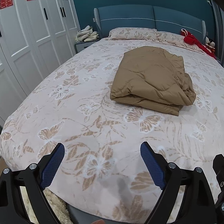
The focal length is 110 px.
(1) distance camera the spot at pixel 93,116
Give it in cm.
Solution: The camera is 31.1 centimetres from the spot at pixel 93,116.
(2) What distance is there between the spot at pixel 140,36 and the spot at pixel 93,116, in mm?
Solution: The distance is about 1327 millimetres.
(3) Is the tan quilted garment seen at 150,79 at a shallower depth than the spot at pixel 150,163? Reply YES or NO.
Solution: NO
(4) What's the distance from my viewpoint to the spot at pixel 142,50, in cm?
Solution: That's 37.6 centimetres.
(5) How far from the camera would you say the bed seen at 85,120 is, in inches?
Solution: Roughly 11.9 inches from the viewpoint.
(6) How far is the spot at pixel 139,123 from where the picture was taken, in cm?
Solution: Depth: 28.5 centimetres.
